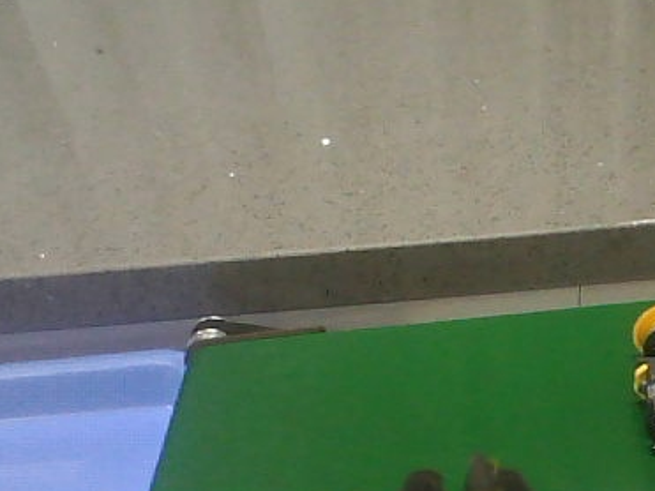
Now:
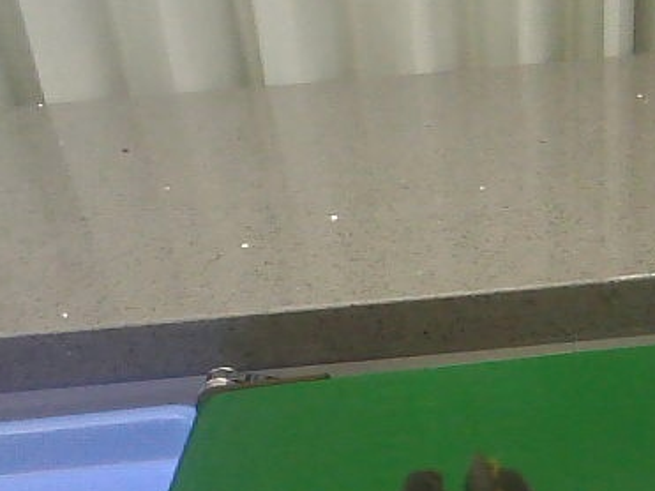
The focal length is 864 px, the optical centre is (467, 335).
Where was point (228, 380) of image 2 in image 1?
[218, 331]
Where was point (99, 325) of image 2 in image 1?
[79, 269]
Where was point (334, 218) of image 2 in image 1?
[326, 141]
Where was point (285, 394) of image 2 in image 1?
[278, 350]
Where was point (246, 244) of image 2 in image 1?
[232, 173]
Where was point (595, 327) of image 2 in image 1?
[603, 274]
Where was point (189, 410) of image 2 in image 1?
[179, 358]
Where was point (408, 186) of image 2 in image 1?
[405, 103]
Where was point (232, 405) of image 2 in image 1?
[222, 362]
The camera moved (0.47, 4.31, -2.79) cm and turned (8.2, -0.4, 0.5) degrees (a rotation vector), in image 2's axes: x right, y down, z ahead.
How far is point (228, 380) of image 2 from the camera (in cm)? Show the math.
Same point in image 1: (218, 331)
Lens distortion: small
Corrected for the turn = (218, 331) rotated by (-8.2, 0.4, -0.5) degrees = (223, 457)
Shift in y = 457 − 380 = 77 px
Pixels from centre = 457 − 335 = 122 px
Depth = (focal length × move down − pixels from centre × move ahead) ÷ shift = (864 × 4.31 − 122 × (-2.79)) ÷ 77 = (3723.84 − (-340.38)) ÷ 77 = 4064.22 ÷ 77 = 52.8 cm
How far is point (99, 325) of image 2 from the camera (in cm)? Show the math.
Same point in image 1: (79, 269)
Lens distortion: small
Corrected for the turn = (79, 269) rotated by (-8.2, 0.4, -0.5) degrees = (86, 396)
Shift in y = 396 − 325 = 71 px
Pixels from centre = 396 − 335 = 61 px
Depth = (focal length × move down − pixels from centre × move ahead) ÷ shift = (864 × 4.31 − 61 × (-2.79)) ÷ 71 = (3723.84 − (-170.19)) ÷ 71 = 3894.03 ÷ 71 = 54.8 cm
